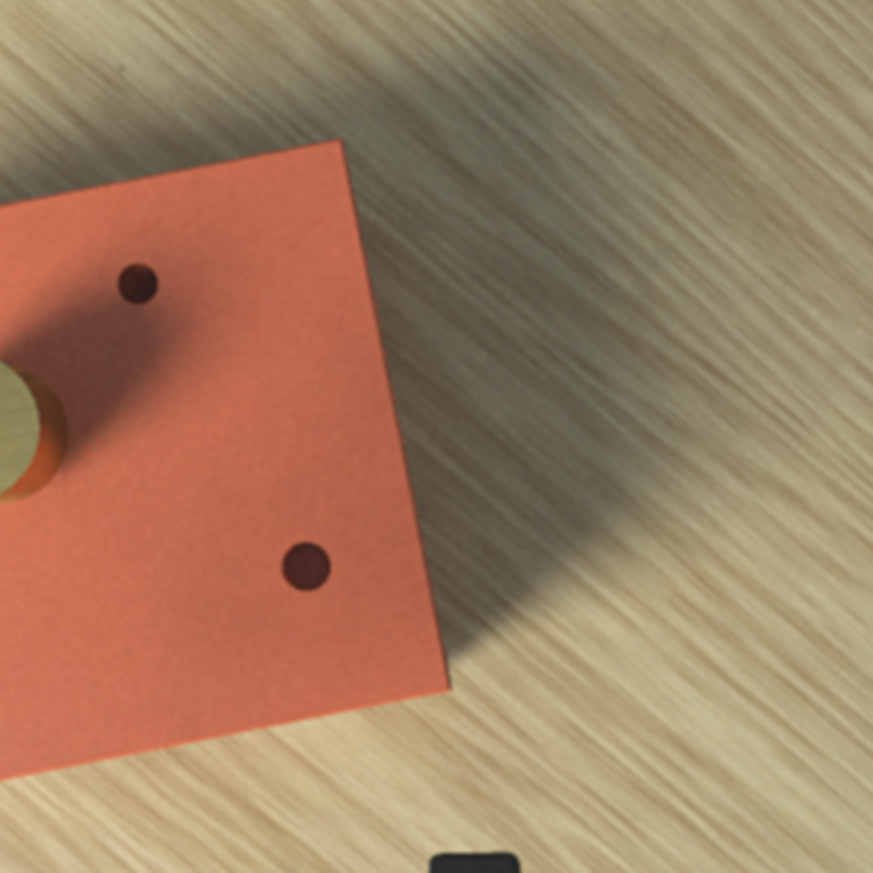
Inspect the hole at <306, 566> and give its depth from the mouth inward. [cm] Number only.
0.6
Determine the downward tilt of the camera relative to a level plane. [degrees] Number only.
86
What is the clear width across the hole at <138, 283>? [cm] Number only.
0.5
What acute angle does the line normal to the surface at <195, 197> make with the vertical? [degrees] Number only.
0
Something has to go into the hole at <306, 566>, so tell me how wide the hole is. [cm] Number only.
0.6
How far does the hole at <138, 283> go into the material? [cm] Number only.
1.0
